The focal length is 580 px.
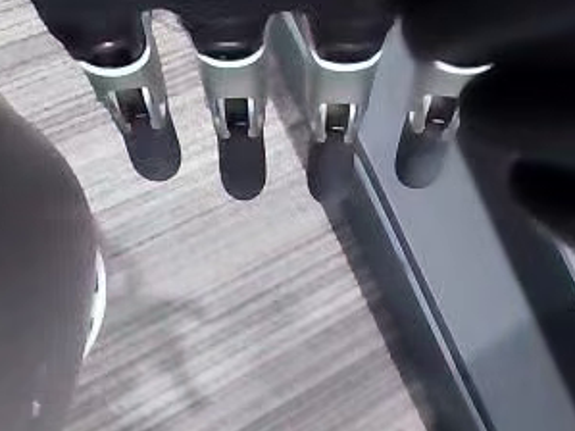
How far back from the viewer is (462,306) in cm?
48.9

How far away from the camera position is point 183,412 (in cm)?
54.6

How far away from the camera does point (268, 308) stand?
589mm

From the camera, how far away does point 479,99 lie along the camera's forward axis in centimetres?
7.2

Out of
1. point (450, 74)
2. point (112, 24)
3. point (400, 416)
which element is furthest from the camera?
point (400, 416)

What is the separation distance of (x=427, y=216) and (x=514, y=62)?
1.470ft

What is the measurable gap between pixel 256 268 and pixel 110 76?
47.8 centimetres

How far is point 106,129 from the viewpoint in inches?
23.23

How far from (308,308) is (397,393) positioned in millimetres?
134

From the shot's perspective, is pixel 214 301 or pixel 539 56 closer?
pixel 539 56

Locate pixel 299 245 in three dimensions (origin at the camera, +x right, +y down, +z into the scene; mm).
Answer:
(13, 31, 612)

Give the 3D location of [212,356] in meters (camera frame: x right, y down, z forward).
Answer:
(-0.074, 0.139, 0.564)

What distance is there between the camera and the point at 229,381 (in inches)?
22.16

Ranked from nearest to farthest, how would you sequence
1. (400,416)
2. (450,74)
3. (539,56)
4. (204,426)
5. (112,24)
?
(539,56), (112,24), (450,74), (204,426), (400,416)

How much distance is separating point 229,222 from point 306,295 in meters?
0.108

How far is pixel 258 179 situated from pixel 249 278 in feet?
1.394

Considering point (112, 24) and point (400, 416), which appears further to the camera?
point (400, 416)

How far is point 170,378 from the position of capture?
21.67 inches

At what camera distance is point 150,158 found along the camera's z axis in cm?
15.7

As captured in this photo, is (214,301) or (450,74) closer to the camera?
(450,74)

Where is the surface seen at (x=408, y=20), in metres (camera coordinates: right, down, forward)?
(0.014, -0.022, 0.073)

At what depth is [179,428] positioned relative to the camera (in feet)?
1.778

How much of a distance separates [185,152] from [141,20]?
502 millimetres
